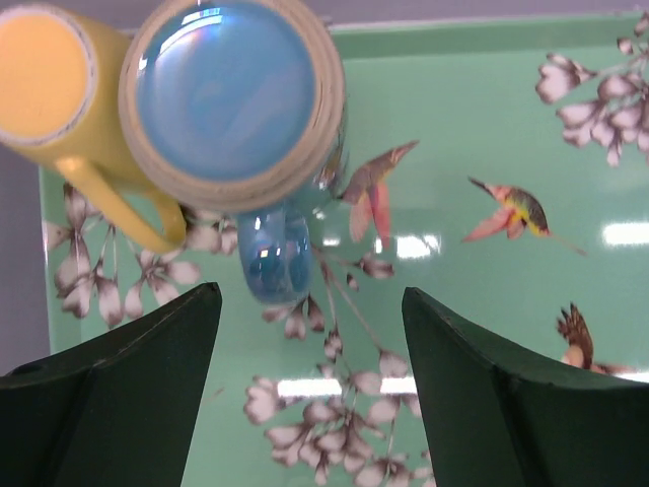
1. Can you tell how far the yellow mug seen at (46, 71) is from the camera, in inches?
6.2 in
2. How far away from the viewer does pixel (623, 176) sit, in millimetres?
237 mm
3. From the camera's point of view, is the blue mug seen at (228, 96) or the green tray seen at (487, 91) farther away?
the green tray
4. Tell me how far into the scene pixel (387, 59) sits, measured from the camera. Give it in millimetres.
244 mm
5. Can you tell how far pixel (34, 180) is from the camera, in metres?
0.263 m
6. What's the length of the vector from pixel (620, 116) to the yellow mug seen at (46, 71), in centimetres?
29.9 cm
